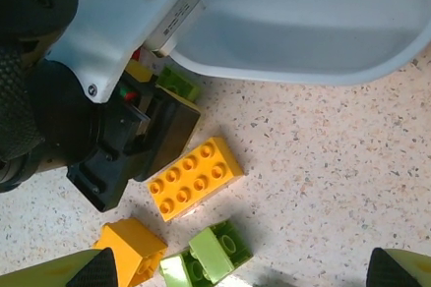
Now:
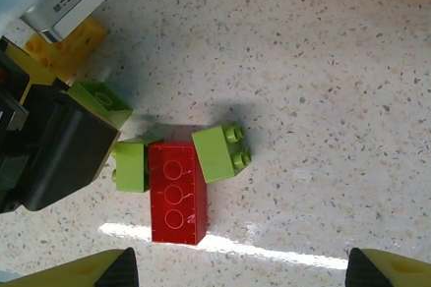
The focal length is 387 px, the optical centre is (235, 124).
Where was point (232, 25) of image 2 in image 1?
[382, 205]
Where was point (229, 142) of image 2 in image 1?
out of view
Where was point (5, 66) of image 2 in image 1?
moved
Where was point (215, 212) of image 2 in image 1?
out of view
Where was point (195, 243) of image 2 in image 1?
out of view
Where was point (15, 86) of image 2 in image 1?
moved
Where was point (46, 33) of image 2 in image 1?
moved
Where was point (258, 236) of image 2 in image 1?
out of view
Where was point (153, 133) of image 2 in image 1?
out of view
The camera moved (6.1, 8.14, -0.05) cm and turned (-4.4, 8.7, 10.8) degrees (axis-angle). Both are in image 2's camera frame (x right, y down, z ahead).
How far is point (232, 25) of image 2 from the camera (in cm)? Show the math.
In image 1: (382, 205)
Lens distortion: small
With the camera's turn undone = (382, 205) rotated by (4.4, -8.7, -10.8) degrees = (326, 150)
Parallax in y = 150 - 25 = 125 px
Pixels from centre = 150 - 124 = 26 px
Depth = (focal length · move down - pixels from centre · move ahead) / parallax = (387 · 8.14 - 26 · (-0.05)) / 125 = (3150.18 - (-1.3)) / 125 = 3151.48 / 125 = 25.2 cm
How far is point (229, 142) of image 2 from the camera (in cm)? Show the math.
In image 1: out of view, so can't triangulate
Depth by eye ≈ 22.8 cm
